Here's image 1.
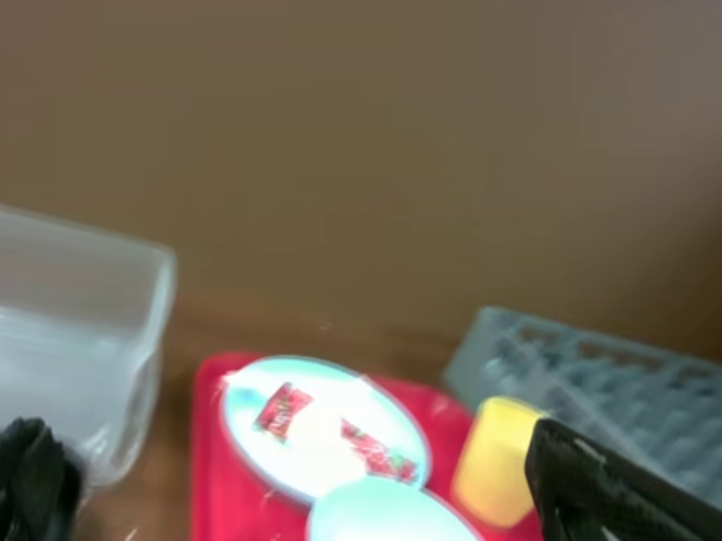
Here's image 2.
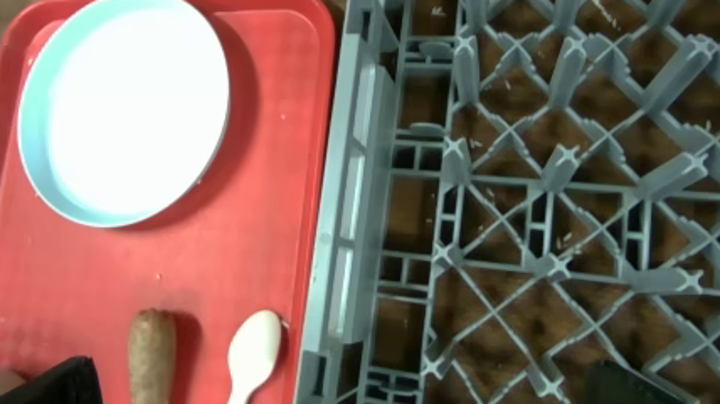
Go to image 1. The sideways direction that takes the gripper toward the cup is right.
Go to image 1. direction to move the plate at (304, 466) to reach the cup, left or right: right
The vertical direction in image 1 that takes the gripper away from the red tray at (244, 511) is up.
